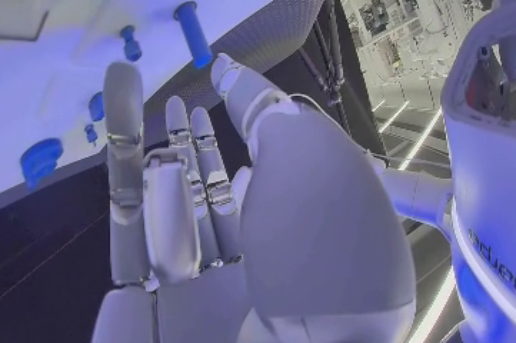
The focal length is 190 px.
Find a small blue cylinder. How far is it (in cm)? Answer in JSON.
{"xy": [199, 47], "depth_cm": 13.4}
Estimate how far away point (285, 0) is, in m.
0.240
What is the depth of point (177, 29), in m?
0.161
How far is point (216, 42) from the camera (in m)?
0.243
